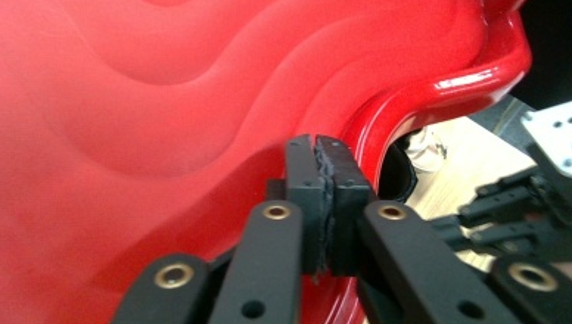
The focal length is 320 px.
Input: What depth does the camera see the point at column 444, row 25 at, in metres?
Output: 0.168
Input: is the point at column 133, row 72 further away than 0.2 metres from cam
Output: no
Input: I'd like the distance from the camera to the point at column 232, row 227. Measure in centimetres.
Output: 11.1
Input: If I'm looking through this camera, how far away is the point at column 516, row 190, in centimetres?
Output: 24.3
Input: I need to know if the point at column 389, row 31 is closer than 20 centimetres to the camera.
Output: yes
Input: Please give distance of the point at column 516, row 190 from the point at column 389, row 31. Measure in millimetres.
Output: 175
